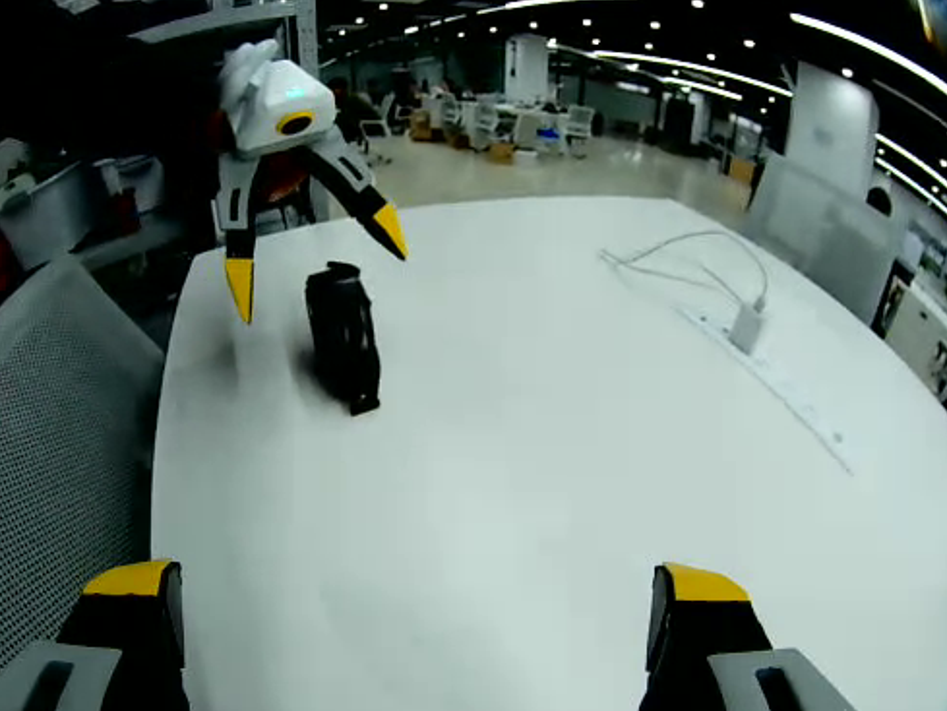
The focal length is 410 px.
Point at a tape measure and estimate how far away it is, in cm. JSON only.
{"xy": [345, 334], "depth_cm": 30.3}
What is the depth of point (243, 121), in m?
0.223
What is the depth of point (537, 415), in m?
0.293
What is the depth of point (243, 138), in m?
0.229
